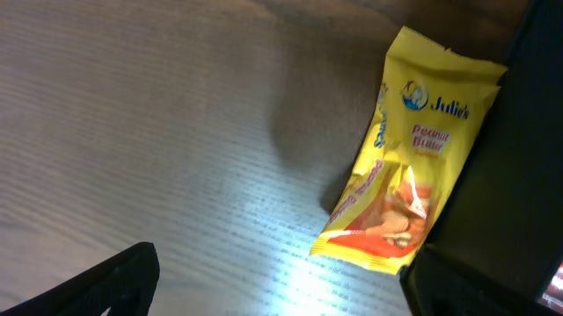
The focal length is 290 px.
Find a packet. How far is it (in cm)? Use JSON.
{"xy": [438, 89], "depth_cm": 13.4}
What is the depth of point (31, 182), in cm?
20.7
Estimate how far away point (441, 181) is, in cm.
14.0
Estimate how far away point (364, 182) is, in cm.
15.7
